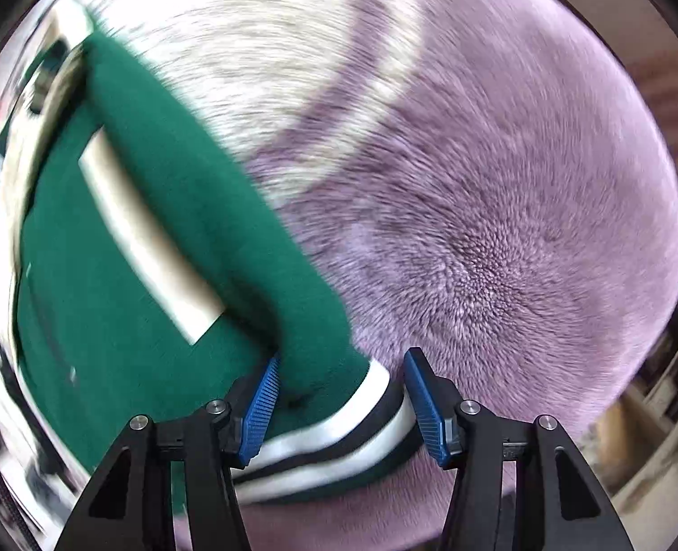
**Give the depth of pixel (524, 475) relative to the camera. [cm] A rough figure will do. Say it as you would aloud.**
Five centimetres

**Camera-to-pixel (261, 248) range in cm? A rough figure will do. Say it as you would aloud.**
Nine centimetres

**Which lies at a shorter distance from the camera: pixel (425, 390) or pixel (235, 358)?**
Pixel (425, 390)

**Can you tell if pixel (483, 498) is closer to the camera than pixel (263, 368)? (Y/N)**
Y

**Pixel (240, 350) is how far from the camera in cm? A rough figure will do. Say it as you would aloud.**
Ten centimetres

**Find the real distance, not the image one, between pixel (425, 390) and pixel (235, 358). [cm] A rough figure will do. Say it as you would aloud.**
Seven centimetres

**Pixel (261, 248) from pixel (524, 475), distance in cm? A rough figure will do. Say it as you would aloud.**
Eleven centimetres

